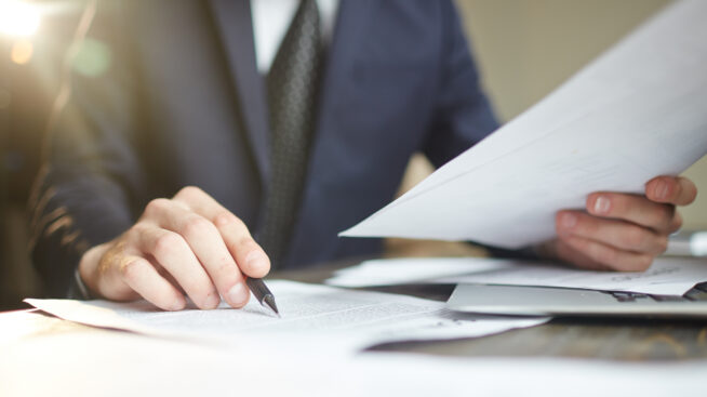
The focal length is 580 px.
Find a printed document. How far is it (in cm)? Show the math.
Position in the image: (298, 319)
Opposite edges: (30, 302), (545, 319)
Size in pixels = √((545 − 30)² + (319 − 302)²) = 515 px
Physical size ≈ 32.0 cm
Depth = focal length × physical size / size in pixels = 580 × 32.0 / 515 = 36.0 cm
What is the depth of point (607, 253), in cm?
51.3
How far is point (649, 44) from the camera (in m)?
0.318
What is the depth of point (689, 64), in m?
0.337
